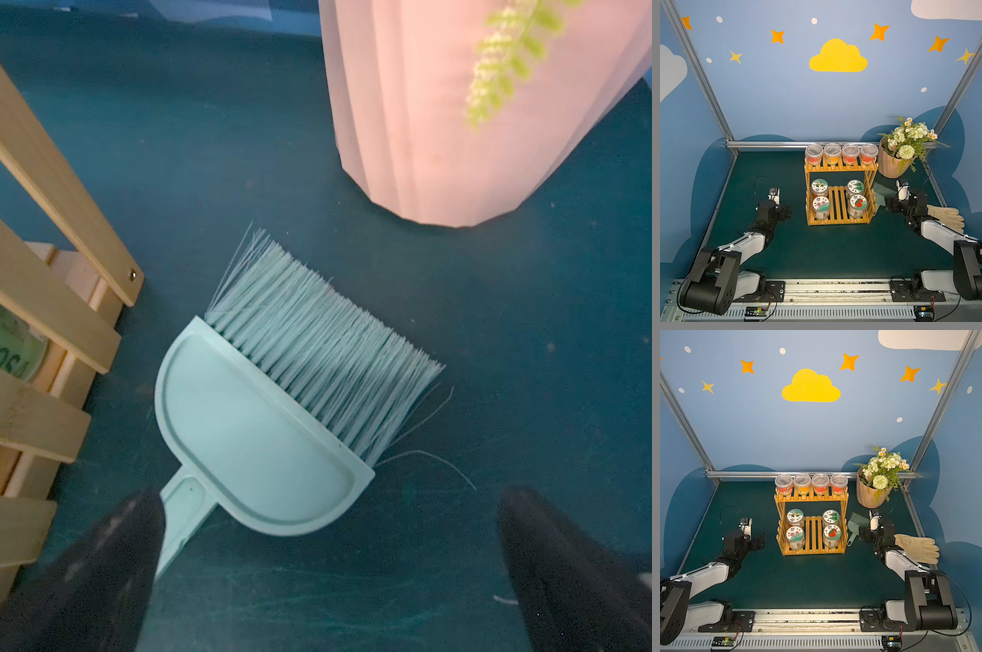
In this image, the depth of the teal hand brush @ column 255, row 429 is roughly 7.1 inches.
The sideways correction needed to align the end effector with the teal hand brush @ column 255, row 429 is 1.4 inches to the left.
